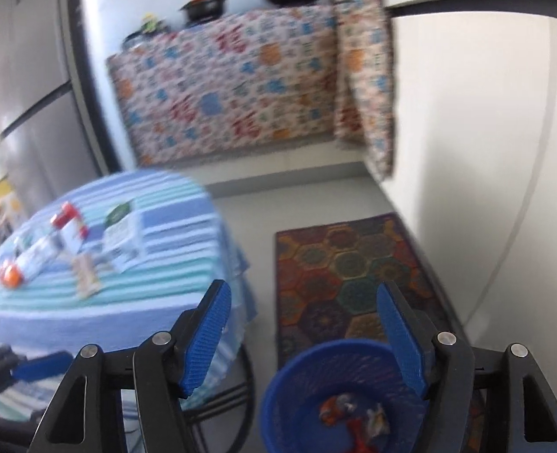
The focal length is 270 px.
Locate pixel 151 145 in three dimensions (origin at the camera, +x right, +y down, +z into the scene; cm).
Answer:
(-58.5, -35.9, 107.4)

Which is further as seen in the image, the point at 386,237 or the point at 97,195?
the point at 386,237

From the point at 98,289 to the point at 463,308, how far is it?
27.78 inches

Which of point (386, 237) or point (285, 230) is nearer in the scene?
point (386, 237)

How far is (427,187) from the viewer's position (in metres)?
0.62

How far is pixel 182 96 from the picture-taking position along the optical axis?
3.113ft

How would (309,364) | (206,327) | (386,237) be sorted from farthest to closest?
1. (386,237)
2. (309,364)
3. (206,327)

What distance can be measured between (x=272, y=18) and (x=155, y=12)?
0.97m

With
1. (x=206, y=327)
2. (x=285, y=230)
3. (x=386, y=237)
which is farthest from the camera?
(x=285, y=230)

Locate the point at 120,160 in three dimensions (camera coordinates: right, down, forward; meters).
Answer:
(-0.740, -0.292, 1.054)

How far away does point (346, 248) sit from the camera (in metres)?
0.91

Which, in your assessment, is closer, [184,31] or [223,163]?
[184,31]

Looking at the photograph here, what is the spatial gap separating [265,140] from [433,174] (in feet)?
2.38

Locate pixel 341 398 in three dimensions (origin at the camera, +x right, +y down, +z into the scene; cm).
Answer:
(12.7, 37.3, 47.7)

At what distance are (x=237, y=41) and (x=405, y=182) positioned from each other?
798mm

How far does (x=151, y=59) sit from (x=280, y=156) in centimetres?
72.2

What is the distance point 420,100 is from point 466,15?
0.29 meters

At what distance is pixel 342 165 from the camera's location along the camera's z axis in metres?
1.21

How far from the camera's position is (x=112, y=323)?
0.775ft

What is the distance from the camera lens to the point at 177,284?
0.890ft

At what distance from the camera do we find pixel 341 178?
1253mm

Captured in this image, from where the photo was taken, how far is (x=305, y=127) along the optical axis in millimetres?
1070

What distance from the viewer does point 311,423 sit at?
1.511ft
